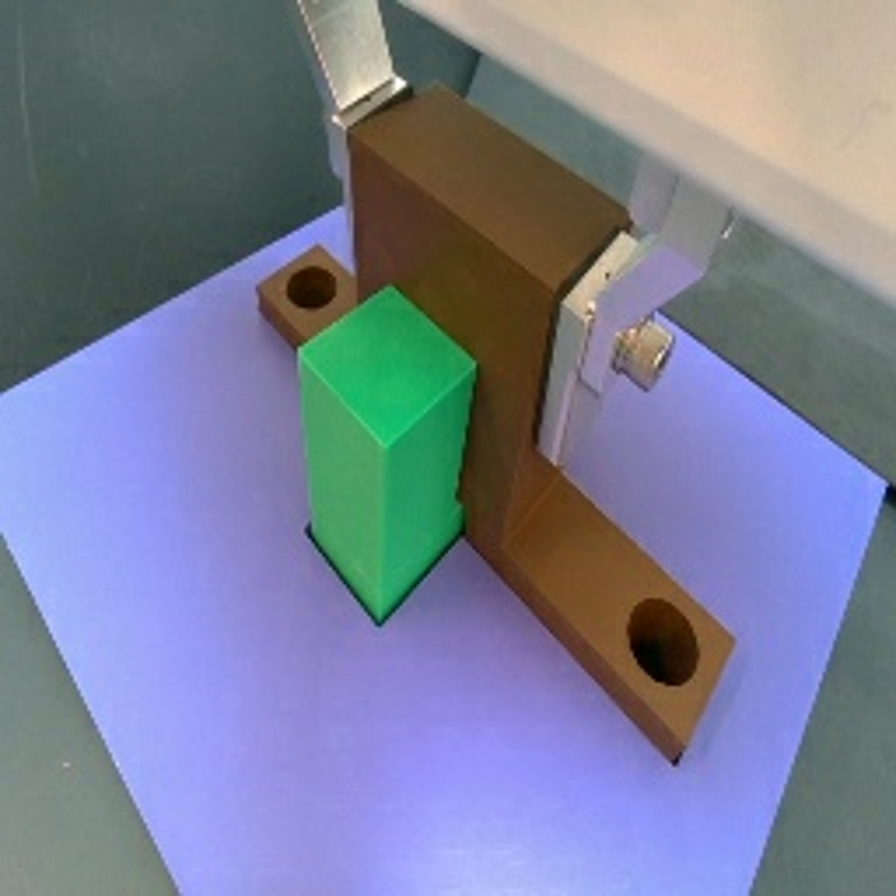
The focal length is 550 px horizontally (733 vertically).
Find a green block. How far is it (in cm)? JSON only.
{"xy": [386, 397], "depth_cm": 12.2}
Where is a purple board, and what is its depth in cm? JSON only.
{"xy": [264, 729], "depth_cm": 13.4}
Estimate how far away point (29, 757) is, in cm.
17.3
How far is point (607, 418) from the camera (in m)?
0.205
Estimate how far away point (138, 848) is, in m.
0.164
